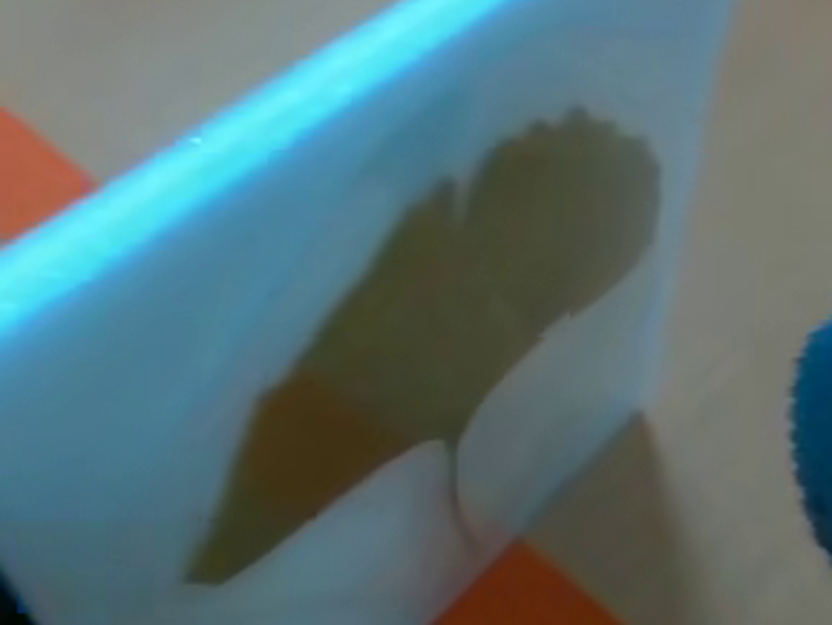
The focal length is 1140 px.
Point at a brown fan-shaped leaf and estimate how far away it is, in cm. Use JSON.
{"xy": [476, 292], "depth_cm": 10.9}
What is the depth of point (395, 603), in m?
0.14
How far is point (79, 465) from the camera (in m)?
0.08
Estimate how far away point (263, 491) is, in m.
0.10
